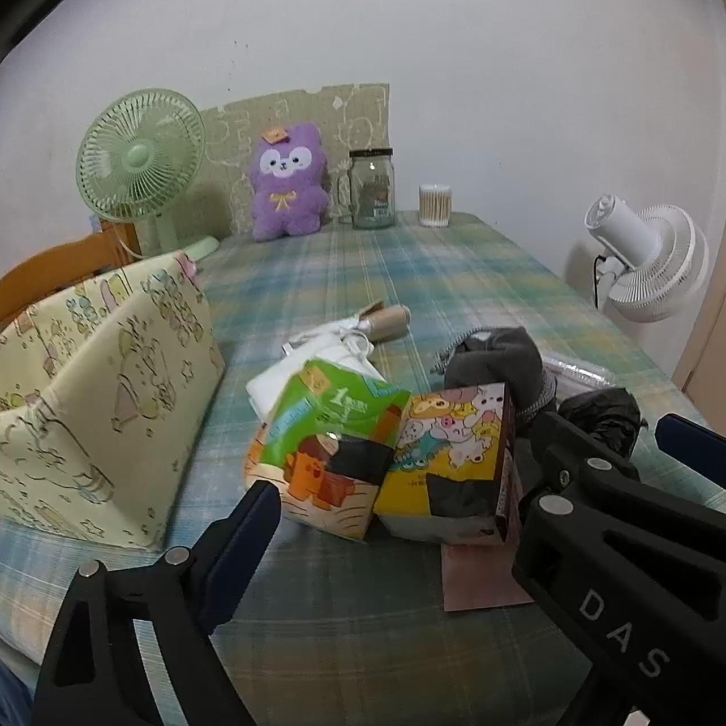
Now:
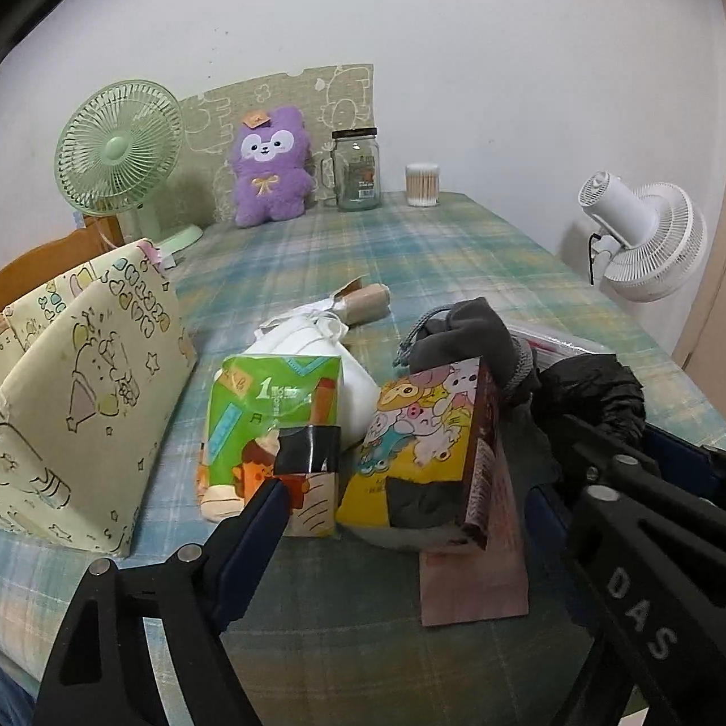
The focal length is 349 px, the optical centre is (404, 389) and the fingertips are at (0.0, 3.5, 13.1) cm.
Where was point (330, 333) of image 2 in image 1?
[358, 350]
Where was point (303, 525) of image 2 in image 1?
[337, 524]
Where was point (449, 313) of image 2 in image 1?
[491, 335]
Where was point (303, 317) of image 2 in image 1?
[331, 334]
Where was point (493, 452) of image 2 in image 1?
[513, 461]
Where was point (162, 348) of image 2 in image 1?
[195, 357]
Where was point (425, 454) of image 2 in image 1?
[458, 457]
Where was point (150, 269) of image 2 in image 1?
[186, 281]
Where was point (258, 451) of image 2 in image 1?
[316, 446]
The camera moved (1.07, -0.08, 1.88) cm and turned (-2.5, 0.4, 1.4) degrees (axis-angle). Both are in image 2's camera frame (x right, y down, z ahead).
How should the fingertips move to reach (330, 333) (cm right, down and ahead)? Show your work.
Same point in image 1: (358, 350)
Lens distortion: too large to triangulate
Depth ≈ 19.4 cm
Right of the camera ≈ -4.3 cm
Down from the camera ≈ -3.2 cm
From the fingertips = (right, down, depth) - fingertips = (-4.3, -3.2, 19.4) - (0.0, 3.5, 13.1) = (-4.3, -6.7, 6.3) cm
Between the fingers? no
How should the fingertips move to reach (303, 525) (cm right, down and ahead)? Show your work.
Same point in image 1: (337, 524)
Lens distortion: too large to triangulate
Depth ≈ 11.2 cm
Right of the camera ≈ -3.6 cm
Down from the camera ≈ 4.8 cm
From the fingertips = (right, down, depth) - fingertips = (-3.6, 4.8, 11.2) - (0.0, 3.5, 13.1) = (-3.6, 1.3, -1.9) cm
Between the fingers? maybe
